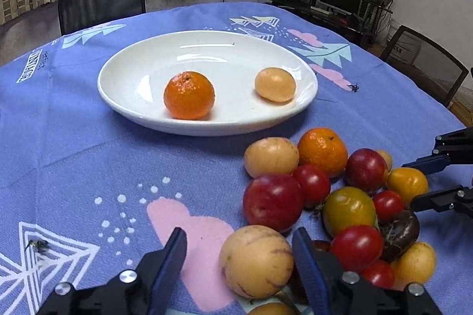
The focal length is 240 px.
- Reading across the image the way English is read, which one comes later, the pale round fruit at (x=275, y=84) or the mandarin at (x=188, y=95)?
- The pale round fruit.
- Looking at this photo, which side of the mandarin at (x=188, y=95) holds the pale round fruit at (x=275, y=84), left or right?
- Right.
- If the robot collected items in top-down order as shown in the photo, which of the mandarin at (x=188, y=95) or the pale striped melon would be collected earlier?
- The mandarin.
